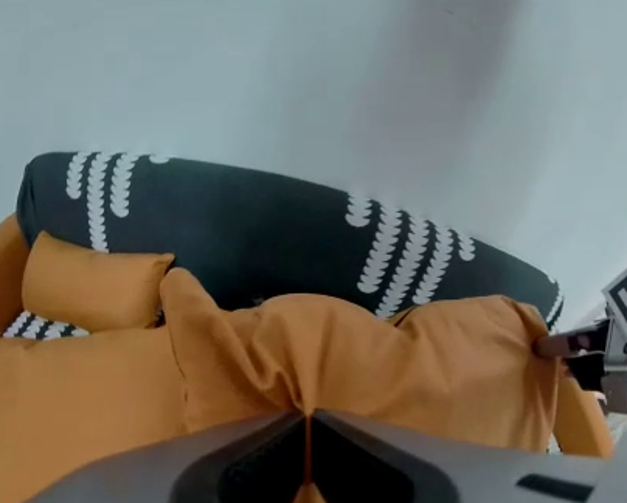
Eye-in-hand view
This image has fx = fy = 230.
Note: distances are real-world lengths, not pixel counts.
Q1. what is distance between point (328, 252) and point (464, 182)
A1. 30.9 centimetres

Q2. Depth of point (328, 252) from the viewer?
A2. 43.4 centimetres

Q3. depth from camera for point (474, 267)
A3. 47.0 centimetres

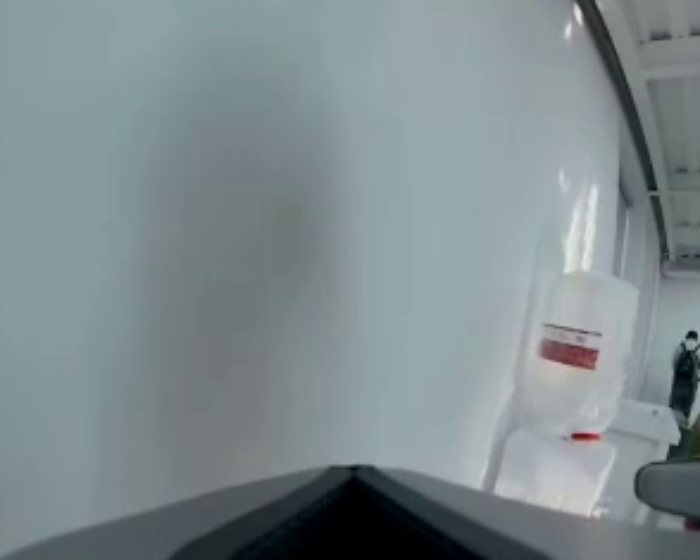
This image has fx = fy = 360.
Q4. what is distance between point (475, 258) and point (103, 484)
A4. 75.7 centimetres

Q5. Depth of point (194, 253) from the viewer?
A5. 38.0 centimetres

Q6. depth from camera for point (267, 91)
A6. 41.9 centimetres

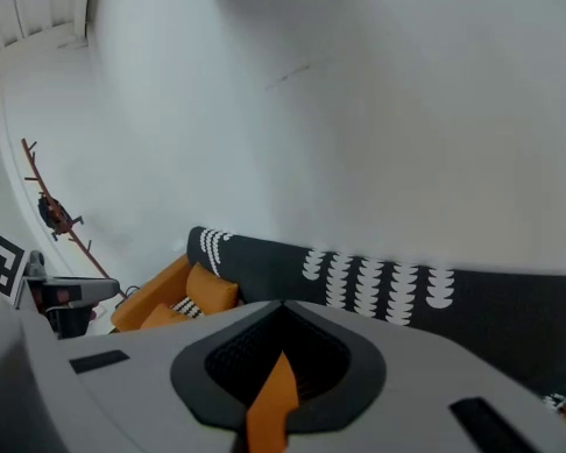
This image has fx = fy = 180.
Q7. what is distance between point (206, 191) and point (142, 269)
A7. 147.6 centimetres

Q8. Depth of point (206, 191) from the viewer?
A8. 58.4 centimetres

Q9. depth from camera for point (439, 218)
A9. 21.1 centimetres

